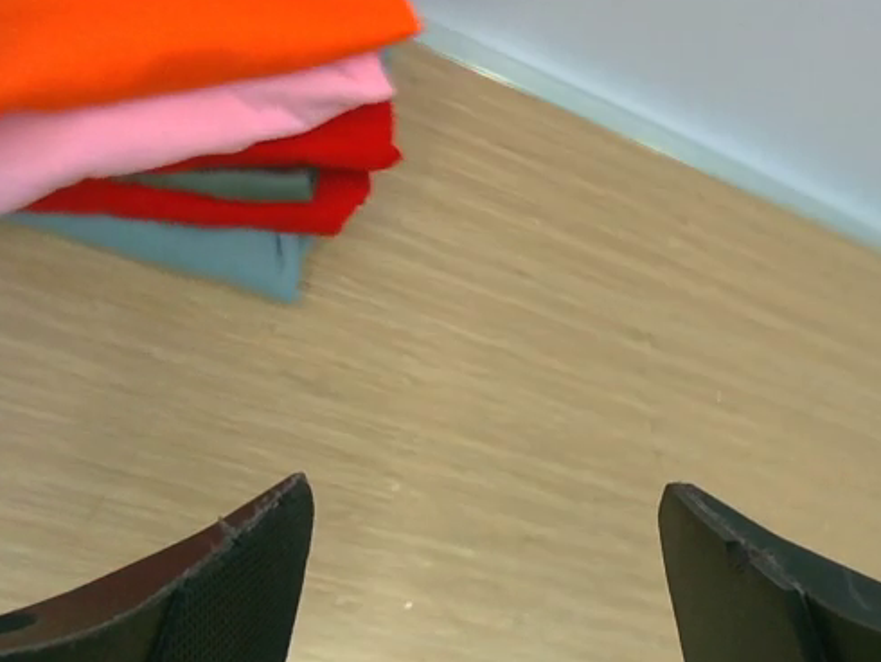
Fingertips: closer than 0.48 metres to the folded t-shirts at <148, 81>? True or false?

true

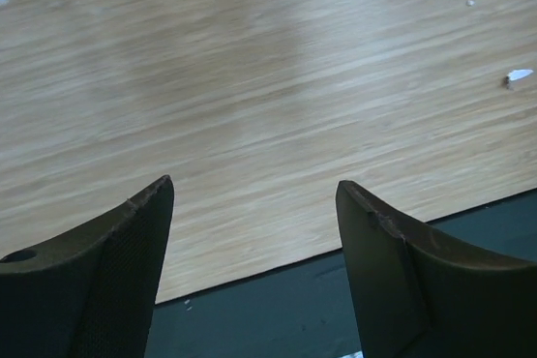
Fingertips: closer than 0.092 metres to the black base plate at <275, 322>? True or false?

false

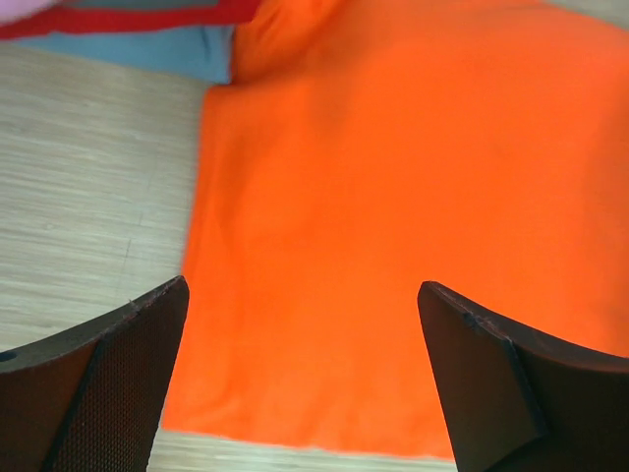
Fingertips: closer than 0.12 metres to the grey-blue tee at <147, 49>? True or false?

false

